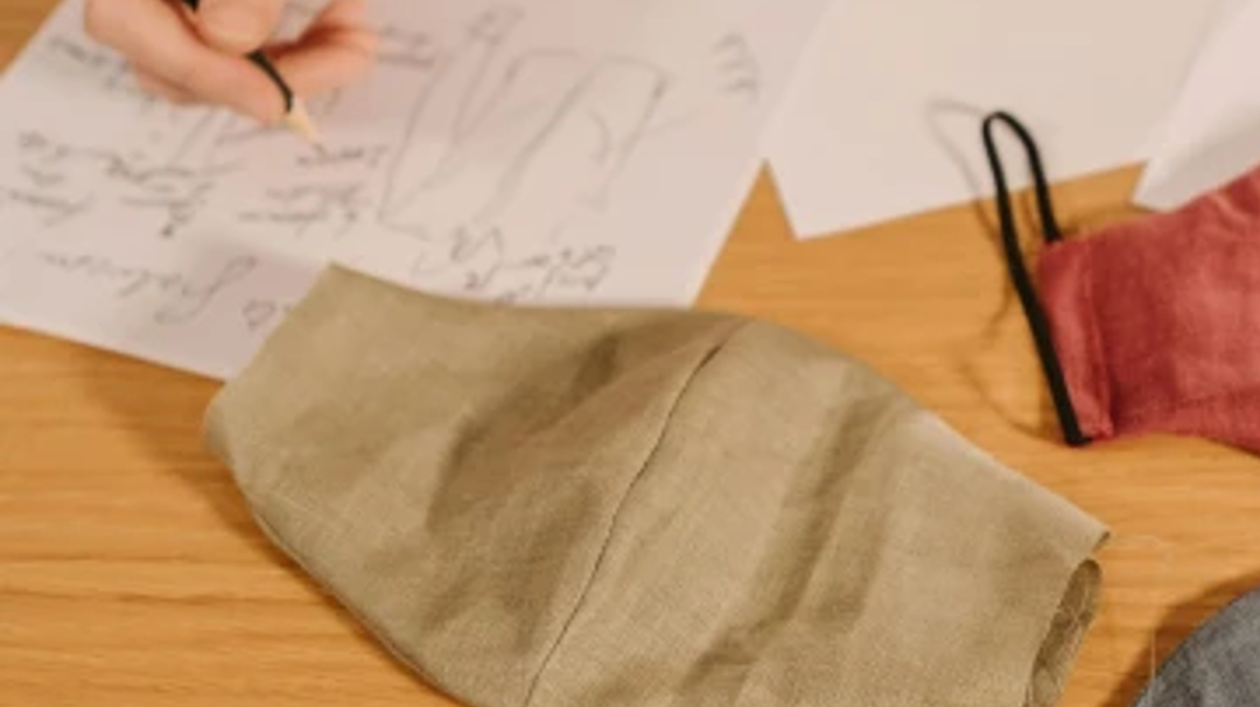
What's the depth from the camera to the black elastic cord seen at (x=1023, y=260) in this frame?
~0.798m.
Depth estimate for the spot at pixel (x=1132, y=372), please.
~0.768m.
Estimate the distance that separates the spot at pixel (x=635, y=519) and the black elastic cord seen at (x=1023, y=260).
~0.127m.
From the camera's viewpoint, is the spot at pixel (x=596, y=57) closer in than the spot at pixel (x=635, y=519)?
No.
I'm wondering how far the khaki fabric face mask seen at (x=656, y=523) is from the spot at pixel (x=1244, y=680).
~0.135m.
